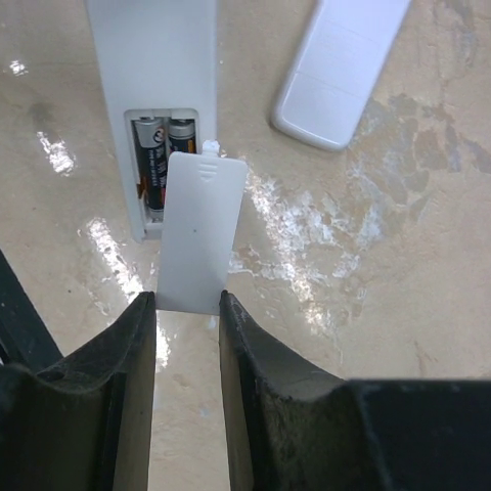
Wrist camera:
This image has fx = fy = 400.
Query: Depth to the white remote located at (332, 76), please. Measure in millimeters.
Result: approximately 249 millimeters
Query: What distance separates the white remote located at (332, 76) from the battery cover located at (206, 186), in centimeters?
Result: approximately 17.3 centimeters
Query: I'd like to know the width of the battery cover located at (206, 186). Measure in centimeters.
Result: approximately 2.4 centimeters
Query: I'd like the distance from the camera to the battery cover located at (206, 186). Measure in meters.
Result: approximately 0.126 meters
